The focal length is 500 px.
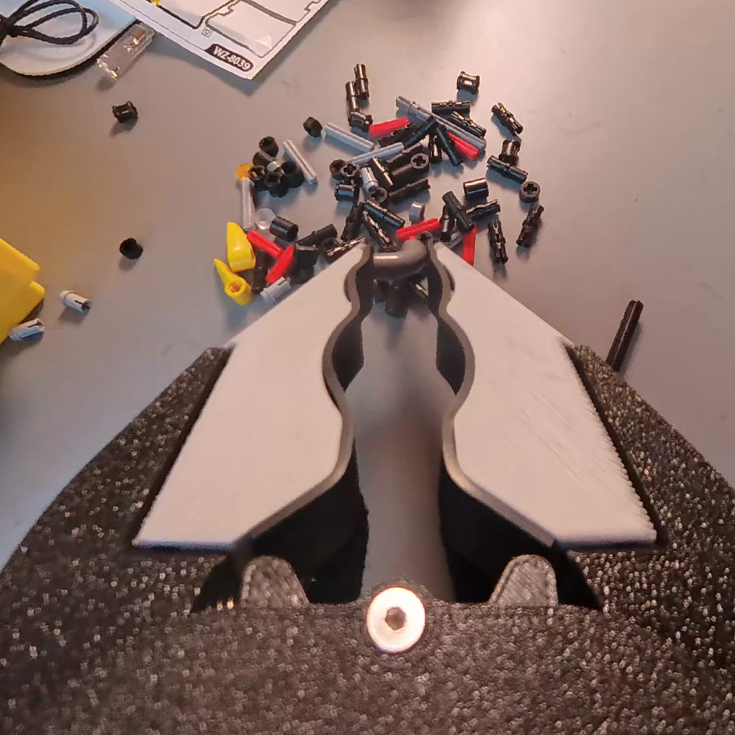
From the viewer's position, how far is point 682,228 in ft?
0.535

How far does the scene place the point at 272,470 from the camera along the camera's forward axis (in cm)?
7.6

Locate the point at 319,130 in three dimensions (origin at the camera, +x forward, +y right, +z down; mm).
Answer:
(197, -20, -99)

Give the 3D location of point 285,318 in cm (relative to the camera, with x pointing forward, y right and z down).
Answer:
(10.5, -1.7, -1.1)

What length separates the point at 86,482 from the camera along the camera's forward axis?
0.255 feet

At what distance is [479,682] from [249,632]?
0.023 metres

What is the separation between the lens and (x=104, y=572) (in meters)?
0.067

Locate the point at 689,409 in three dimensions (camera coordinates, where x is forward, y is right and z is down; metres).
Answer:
(0.149, 0.099, 0.012)

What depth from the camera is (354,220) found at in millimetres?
181

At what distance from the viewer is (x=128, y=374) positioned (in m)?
0.186

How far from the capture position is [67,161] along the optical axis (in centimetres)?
21.8

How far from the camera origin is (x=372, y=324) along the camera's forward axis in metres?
0.174

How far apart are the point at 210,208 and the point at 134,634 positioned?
0.562ft

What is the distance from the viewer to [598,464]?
0.242 feet

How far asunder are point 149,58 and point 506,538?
0.860 ft
